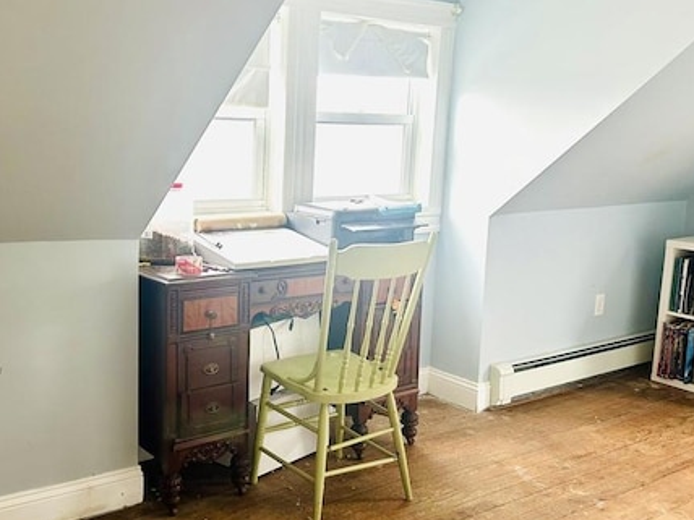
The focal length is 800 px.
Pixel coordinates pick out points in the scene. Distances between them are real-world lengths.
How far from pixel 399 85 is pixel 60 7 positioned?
2.22 metres

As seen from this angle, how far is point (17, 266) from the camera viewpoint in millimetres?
2287

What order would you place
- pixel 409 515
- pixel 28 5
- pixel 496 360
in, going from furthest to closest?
1. pixel 496 360
2. pixel 409 515
3. pixel 28 5

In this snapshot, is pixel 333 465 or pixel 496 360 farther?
pixel 496 360

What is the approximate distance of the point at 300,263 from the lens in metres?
2.78

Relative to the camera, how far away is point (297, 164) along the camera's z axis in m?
3.28

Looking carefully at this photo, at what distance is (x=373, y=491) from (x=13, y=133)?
68.0 inches

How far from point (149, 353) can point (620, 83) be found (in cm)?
200

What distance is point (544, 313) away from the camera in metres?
4.00

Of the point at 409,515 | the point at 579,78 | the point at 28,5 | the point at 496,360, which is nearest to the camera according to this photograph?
the point at 28,5

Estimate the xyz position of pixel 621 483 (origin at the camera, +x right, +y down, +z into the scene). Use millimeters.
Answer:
(1006, 823, 3034)

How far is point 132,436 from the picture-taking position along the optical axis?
2.61 metres

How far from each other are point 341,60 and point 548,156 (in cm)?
94

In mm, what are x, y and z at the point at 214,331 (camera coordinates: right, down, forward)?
(-431, 232, 2580)

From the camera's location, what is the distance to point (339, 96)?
3451mm

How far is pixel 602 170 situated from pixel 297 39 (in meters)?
1.51

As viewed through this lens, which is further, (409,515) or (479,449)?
(479,449)

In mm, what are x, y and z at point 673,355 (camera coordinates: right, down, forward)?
(1665, 489, 4241)

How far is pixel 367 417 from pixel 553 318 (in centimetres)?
133

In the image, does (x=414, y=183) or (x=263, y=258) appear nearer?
(x=263, y=258)

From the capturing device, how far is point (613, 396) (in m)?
4.05

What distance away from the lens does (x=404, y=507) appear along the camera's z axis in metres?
2.74

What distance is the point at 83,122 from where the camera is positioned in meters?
1.96
